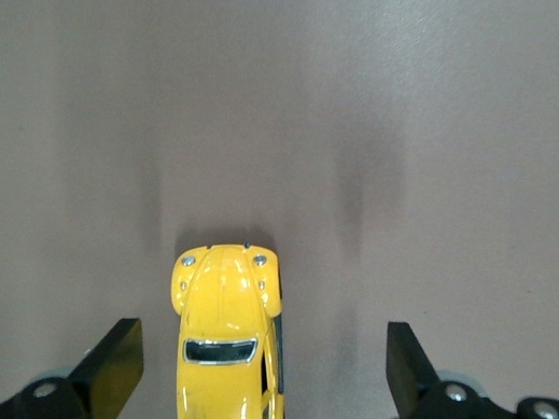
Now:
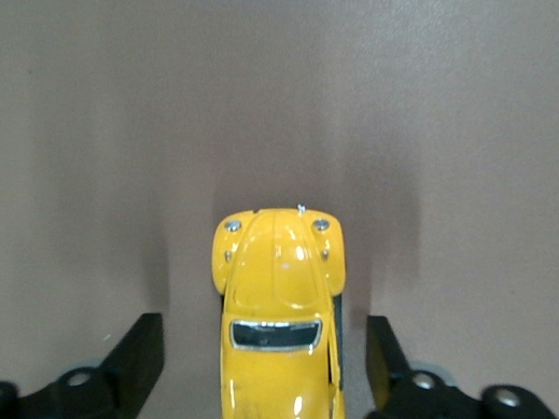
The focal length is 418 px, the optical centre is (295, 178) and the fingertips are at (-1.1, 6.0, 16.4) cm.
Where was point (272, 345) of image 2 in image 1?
[216, 359]
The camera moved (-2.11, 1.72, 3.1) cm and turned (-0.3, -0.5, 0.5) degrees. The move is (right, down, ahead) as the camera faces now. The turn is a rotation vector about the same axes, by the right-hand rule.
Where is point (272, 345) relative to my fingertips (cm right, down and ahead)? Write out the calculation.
In image 1: (216, 359)
Lens distortion: small
With the camera's turn undone = (216, 359) rotated by (0.3, 0.5, -0.5) degrees = (222, 357)
Parallax in x = 222 - 272 = -50 px
Pixels from centre = 222 - 295 = -73 px
Depth = (focal length * move right - pixels from centre * move ahead) / parallax = (418 * (-2.11) - (-73) * 3.1) / (-50) = (-881.98 - (-226.3)) / (-50) = -655.68 / (-50) = 13.1 cm
Right of the camera = (x - centre x) * depth / focal length = (272 - 295) * 13.1 / 418 = -0.7 cm
Down from the camera = (y - centre y) * depth / focal length = (345 - 178) * 13.1 / 418 = 5.2 cm
From the fingertips = (right, down, depth) - fingertips = (-0.7, 5.2, 13.1) - (-1.1, 6.0, 16.4) = (0.4, -0.8, -3.3) cm
If I closed now, would that point be between the fingertips? maybe
